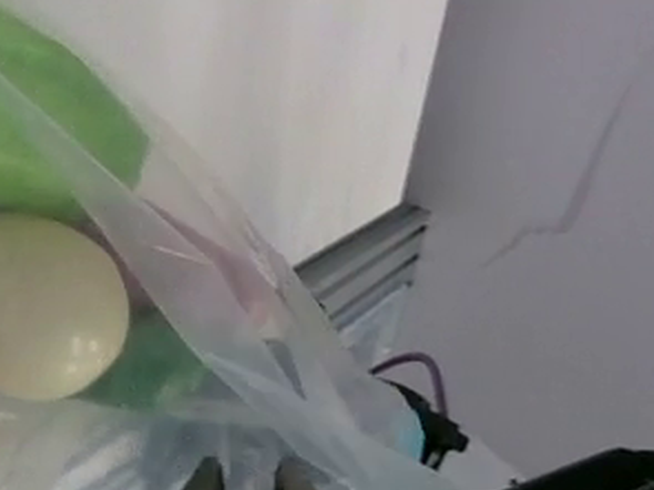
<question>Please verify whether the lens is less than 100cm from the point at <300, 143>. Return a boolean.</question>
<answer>True</answer>
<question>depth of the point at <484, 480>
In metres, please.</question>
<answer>0.505m</answer>
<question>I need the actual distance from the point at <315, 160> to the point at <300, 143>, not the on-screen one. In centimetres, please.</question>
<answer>3.1cm</answer>
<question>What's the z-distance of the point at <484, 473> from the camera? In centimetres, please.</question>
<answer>50.8cm</answer>
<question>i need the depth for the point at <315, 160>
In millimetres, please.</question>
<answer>574mm</answer>
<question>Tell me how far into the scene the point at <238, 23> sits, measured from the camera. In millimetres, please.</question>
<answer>441mm</answer>
